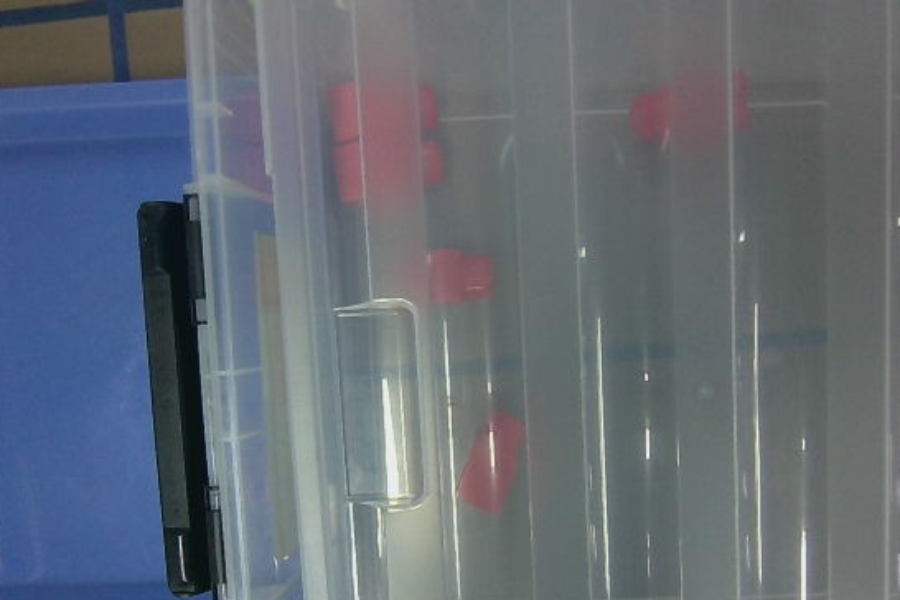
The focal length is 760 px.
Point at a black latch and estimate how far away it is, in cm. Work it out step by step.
Pixel: (170, 226)
Endpoints: (167, 201), (198, 592)
Apparent size = √((198 − 167)² + (592 − 201)²) = 392 px
Real size ≈ 16.9 cm
Depth = focal length × real size ÷ apparent size = 760 × 16.9 ÷ 392 = 32.8 cm
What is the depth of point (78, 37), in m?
0.46
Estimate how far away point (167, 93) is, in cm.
44.0
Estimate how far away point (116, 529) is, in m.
0.49
